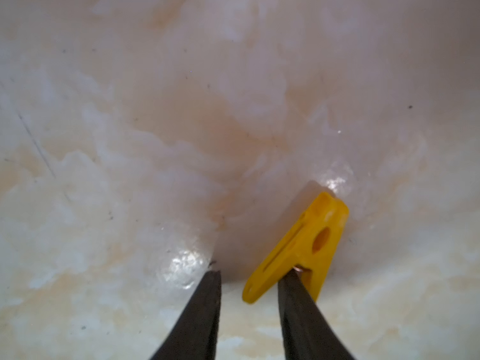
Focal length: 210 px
Q1. left or right for the yellow clothespin
A1. right

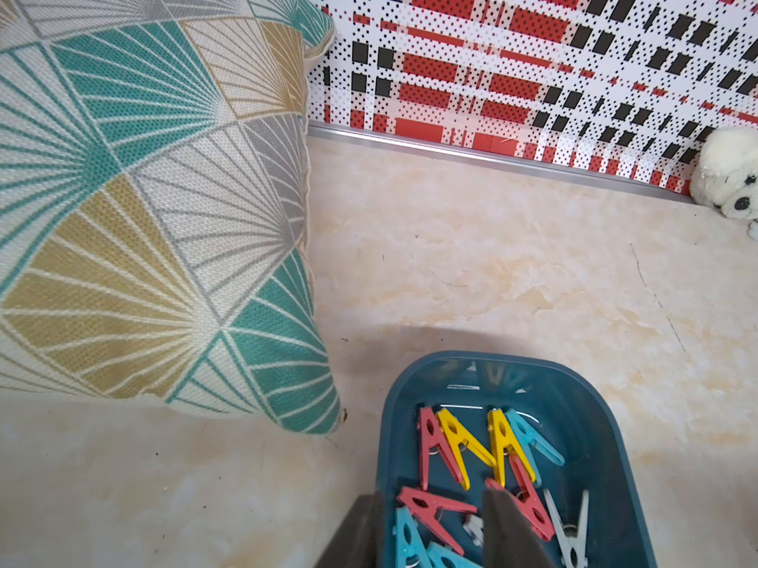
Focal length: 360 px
Q2. left or right for the patterned pillow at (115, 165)
A2. left

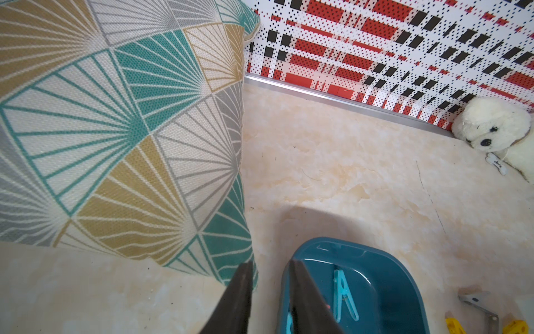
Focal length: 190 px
Q3. left or right for the patterned pillow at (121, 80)
A3. left

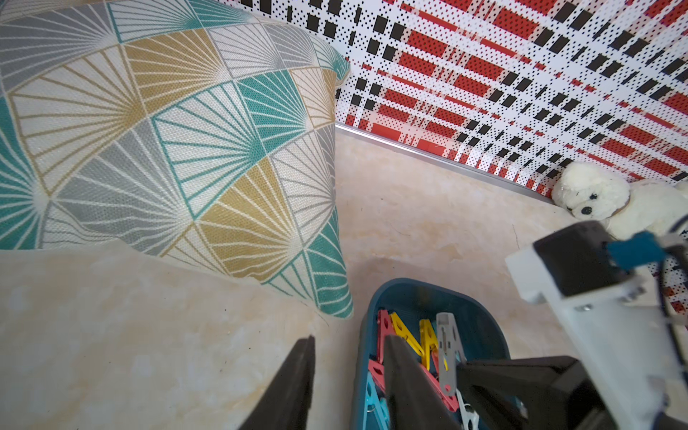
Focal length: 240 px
Q4. left or right for the patterned pillow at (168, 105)
A4. left

